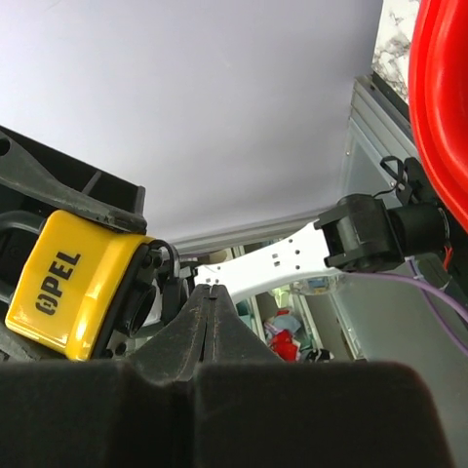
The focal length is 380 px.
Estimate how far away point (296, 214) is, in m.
0.840
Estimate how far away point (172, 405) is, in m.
0.049
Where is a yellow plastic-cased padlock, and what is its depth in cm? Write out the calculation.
Position in the image: (75, 267)
Edge pixels: (43, 343), (100, 226)
Size in pixels = sqrt((100 - 43)^2 + (343 - 226)^2) = 130 px
Actual size ≈ 4.3 cm
Depth = focal length * actual size / size in pixels = 380 * 4.3 / 130 = 12.6 cm
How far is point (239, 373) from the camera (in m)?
0.033
